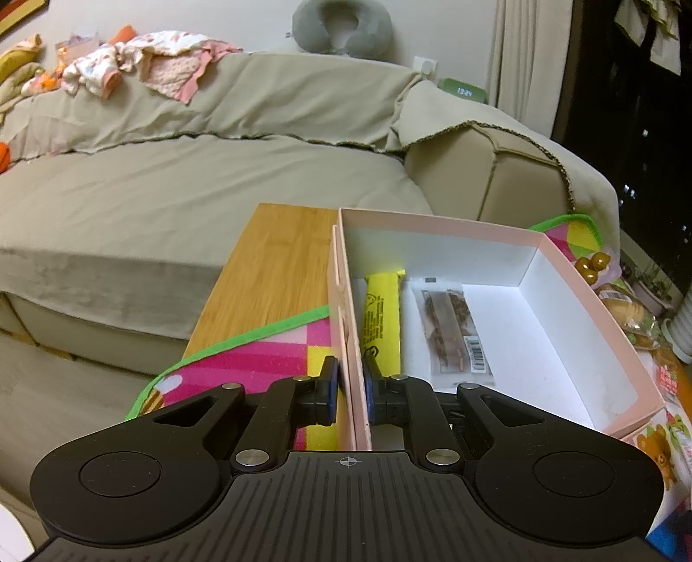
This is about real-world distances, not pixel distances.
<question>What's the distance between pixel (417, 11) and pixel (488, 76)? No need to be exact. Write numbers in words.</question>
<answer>Three hundred fifty-one millimetres</answer>
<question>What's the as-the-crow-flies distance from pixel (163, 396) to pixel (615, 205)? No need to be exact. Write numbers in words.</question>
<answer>Six hundred three millimetres</answer>
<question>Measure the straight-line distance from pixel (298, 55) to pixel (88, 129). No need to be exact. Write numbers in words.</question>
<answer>Seven hundred ninety-one millimetres</answer>
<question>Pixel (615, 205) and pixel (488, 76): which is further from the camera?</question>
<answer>Pixel (488, 76)</answer>
